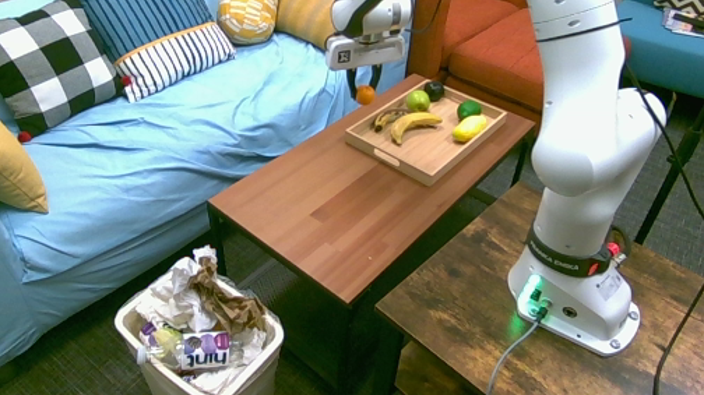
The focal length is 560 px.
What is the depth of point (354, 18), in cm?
112.3
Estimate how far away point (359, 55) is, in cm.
133.4
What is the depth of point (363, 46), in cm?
132.8
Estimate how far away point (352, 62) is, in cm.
133.8
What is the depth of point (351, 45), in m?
1.311
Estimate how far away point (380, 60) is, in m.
1.362
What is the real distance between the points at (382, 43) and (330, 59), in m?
0.133
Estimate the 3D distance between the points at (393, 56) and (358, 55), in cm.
9.5
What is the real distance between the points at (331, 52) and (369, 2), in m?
0.256
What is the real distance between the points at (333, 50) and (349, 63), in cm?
5.8
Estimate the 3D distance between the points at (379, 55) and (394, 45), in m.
0.045
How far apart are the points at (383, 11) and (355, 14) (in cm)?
7.3
